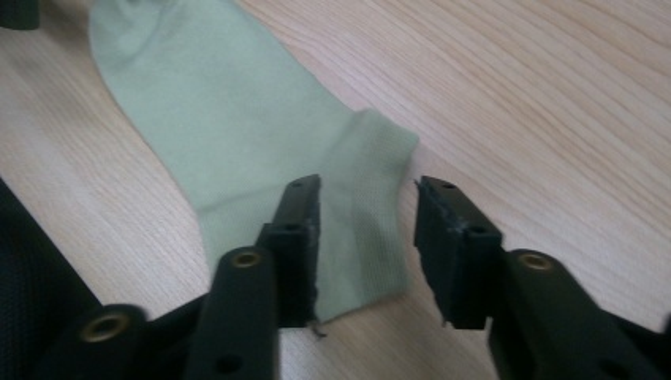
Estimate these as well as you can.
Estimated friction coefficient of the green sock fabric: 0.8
Prompt: Is pixel 323,174 less than 0.2 m away from where the picture was taken? Reply YES or NO.
Response: YES.

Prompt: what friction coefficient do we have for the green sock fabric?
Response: 0.8

Prompt: What is the distance between the ribbed cuff located at 364,197 and pixel 41,117, measured point to point? I need it in m. Just the number.
Response: 0.152

Prompt: What's the camera depth reading for the ribbed cuff located at 364,197? I need it in m. Just the number.
Response: 0.139

Prompt: Camera distance of pixel 353,163? I need it in m. Just the number.
Response: 0.144

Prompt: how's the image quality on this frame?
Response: Slightly soft and grainy

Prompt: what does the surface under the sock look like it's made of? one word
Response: Wood

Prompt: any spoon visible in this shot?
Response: No, there's no spoon in view.

